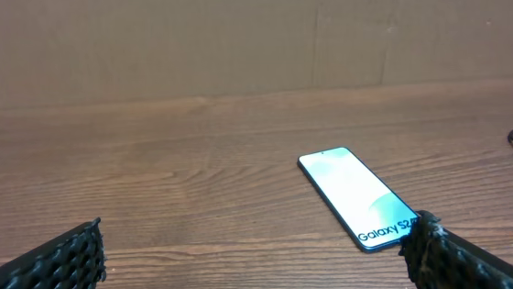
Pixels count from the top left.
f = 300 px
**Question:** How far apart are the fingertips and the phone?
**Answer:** about 25.8 centimetres

